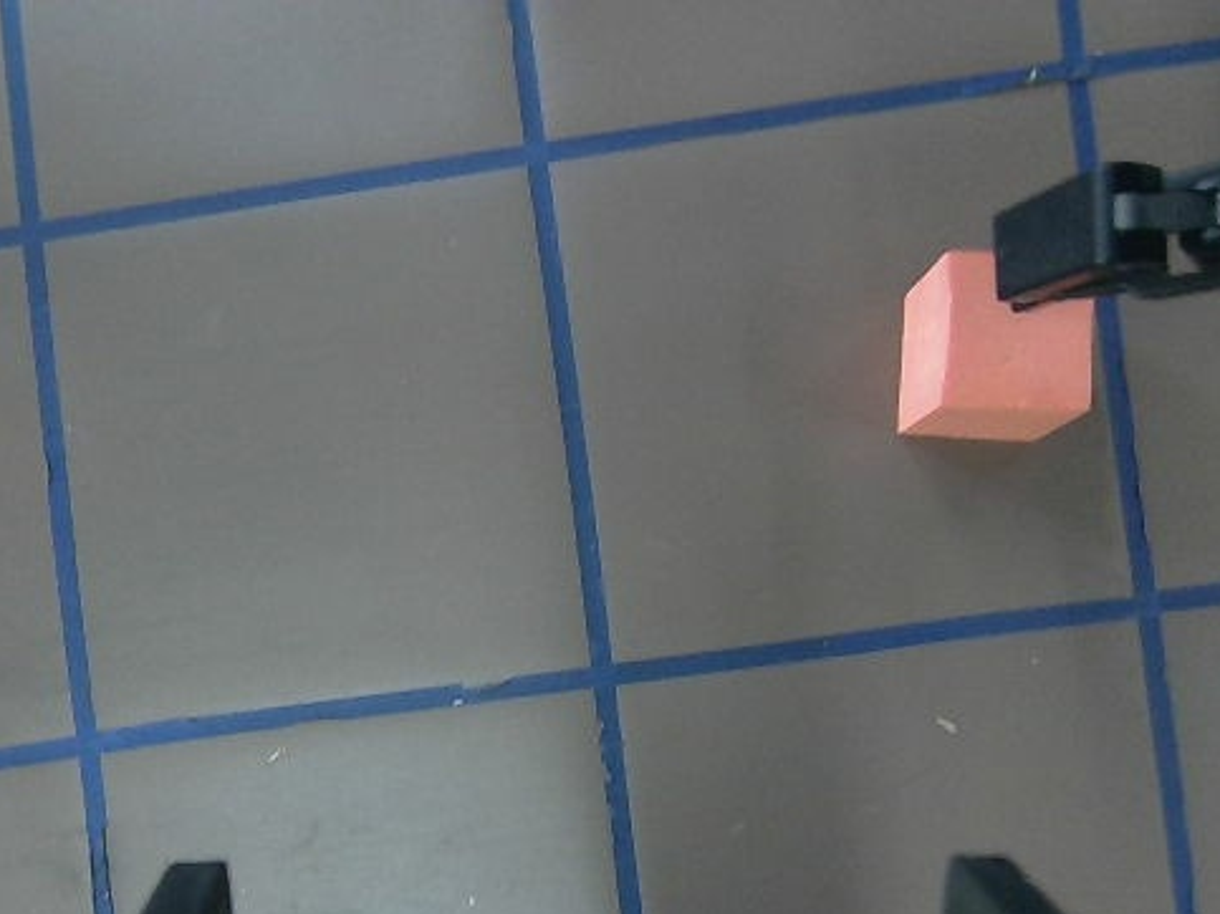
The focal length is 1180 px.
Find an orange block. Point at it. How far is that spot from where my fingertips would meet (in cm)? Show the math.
Where the fingertips would meet: at (585, 888), depth ≈ 15.9 cm
Orange block: at (993, 372), depth ≈ 45.9 cm
Forward = object depth - fingertip depth = 45.9 - 15.9 = 30.0 cm
Right of the fingertips ≈ 18.0 cm
Down from the fingertips ≈ -12.8 cm
Total distance = √(forward² + right² + down²) = √(30.0² + 18.0² + (-12.8)²) = 37.3 cm
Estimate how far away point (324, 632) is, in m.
0.538
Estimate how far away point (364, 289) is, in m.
0.541
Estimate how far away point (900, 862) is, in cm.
51.7
